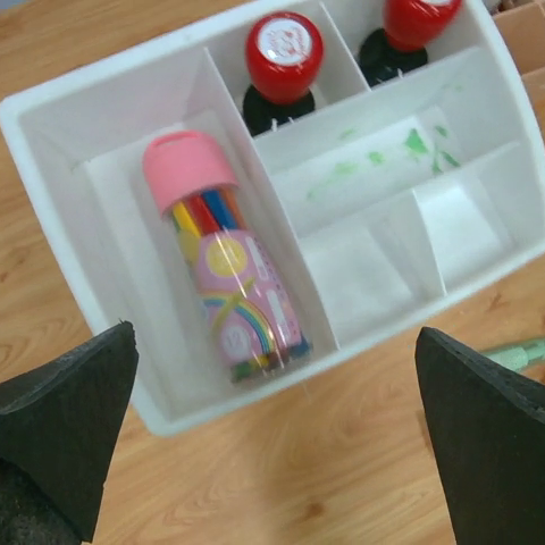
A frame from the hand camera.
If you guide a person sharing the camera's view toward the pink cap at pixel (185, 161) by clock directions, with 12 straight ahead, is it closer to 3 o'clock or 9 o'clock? 9 o'clock
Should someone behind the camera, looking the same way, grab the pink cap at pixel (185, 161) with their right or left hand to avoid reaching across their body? left
